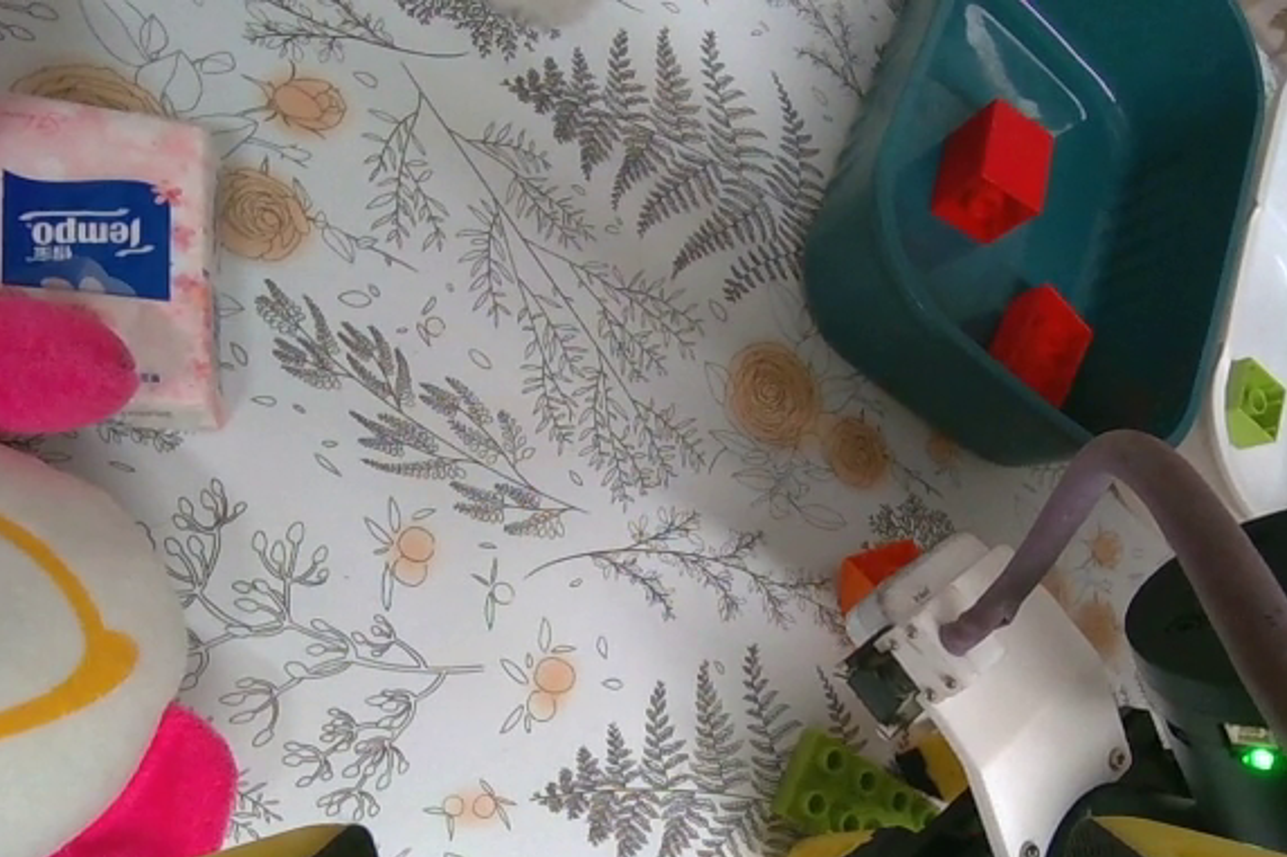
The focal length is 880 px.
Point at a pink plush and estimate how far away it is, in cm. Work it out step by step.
Pixel: (79, 376)
Edges: (57, 302), (57, 430)
Apparent size = 430 - 302 = 128 px
True size ≈ 2.7 cm
Depth = focal length · true size / apparent size = 880 · 2.7 / 128 = 18.6 cm
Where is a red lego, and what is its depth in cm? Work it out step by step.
Pixel: (991, 190)
Edges: (943, 160), (1048, 186)
Apparent size = √((1048 - 943)² + (186 - 160)²) = 108 px
True size ≈ 4.4 cm
Depth = focal length · true size / apparent size = 880 · 4.4 / 108 = 35.9 cm
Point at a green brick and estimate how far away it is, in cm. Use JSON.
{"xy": [835, 788], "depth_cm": 30.2}
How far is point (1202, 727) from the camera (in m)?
0.141
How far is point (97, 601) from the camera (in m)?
0.172
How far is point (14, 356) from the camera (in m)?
0.175
